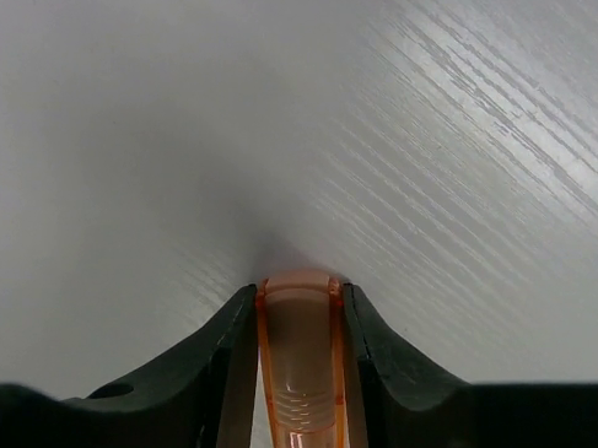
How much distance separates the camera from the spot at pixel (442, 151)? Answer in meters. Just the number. 0.135
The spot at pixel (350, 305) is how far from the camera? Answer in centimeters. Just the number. 12.2
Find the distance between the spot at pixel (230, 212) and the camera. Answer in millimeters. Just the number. 141
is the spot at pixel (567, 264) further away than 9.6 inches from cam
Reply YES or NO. NO
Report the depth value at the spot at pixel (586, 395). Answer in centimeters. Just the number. 3.2
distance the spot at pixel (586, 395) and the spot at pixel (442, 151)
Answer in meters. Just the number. 0.109
